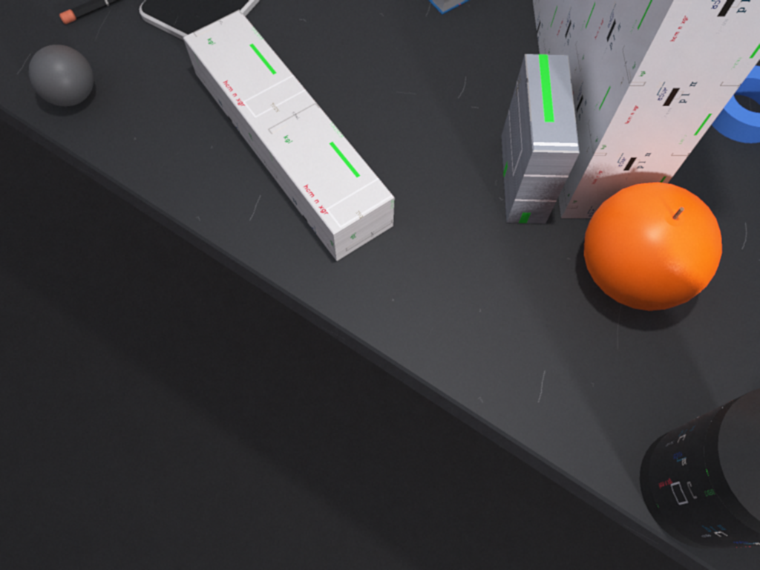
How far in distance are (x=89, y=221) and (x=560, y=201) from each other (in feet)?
3.16

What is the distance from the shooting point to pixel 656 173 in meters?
0.41

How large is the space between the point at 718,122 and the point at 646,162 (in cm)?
13.4

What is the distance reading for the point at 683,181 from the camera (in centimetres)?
48.0

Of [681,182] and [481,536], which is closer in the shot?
[681,182]

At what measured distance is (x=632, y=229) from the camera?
15.23 inches

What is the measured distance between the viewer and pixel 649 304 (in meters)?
0.40

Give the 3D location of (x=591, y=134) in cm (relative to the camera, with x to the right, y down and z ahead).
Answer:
(12.7, -9.0, 40.0)

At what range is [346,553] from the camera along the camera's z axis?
96.9 centimetres

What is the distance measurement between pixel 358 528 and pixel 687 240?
744 mm

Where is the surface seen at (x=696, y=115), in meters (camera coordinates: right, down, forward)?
(0.172, -0.092, 0.363)

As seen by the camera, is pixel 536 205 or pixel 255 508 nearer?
pixel 536 205

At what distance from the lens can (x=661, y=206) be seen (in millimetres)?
388

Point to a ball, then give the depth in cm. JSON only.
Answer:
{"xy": [61, 75], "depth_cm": 46.8}

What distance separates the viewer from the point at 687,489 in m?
0.34

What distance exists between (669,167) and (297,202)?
9.37 inches

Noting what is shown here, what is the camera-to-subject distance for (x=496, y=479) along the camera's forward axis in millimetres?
1012

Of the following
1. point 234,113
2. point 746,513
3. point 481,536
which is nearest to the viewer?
point 746,513
